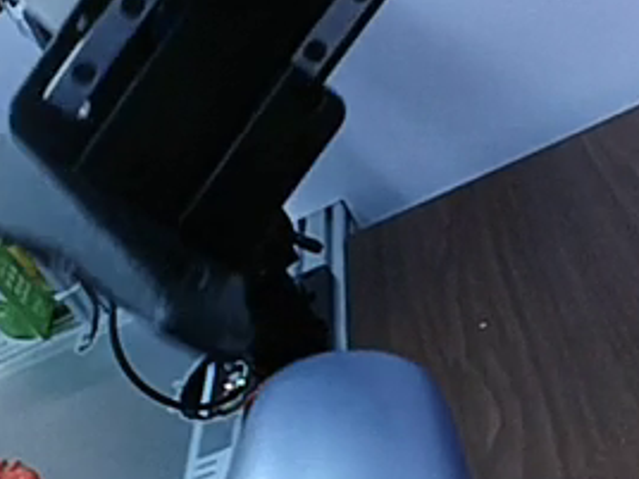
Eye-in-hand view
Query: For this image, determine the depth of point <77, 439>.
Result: 67.5 cm
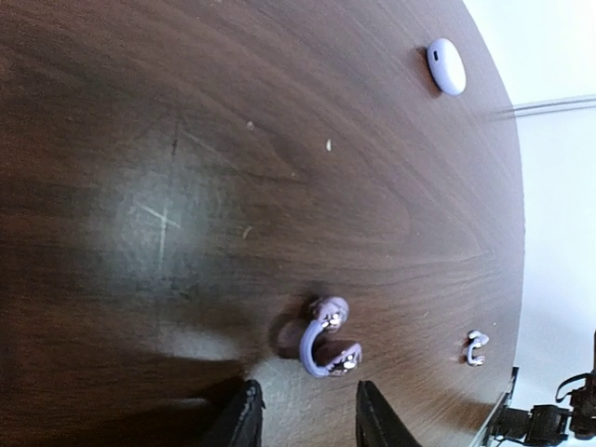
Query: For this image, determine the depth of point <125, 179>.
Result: 7.0 cm
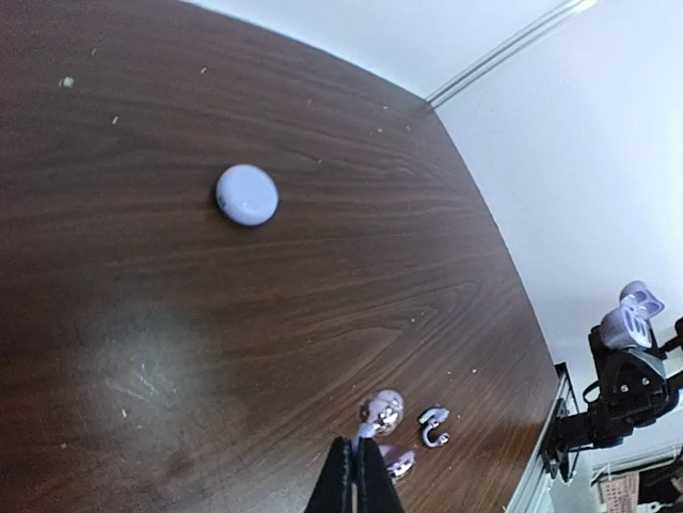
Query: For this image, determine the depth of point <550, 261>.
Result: 71.0 cm
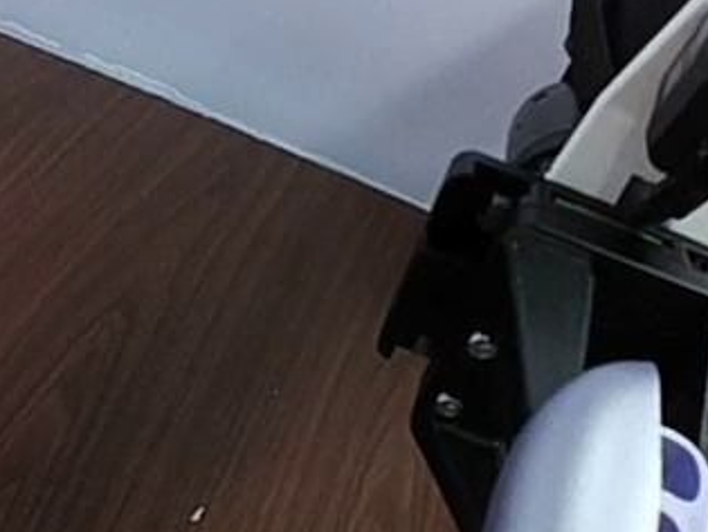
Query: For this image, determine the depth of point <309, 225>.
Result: 58.9 cm
